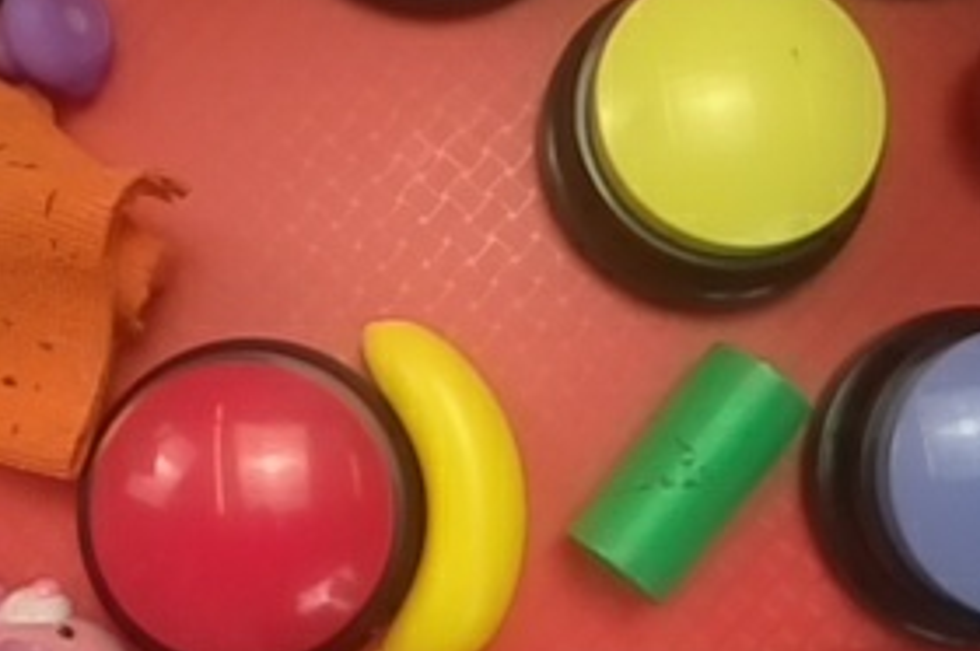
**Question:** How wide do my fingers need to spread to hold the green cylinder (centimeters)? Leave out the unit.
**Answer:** 3

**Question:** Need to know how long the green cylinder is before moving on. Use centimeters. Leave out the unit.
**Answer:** 6

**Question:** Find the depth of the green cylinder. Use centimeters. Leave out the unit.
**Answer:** 27

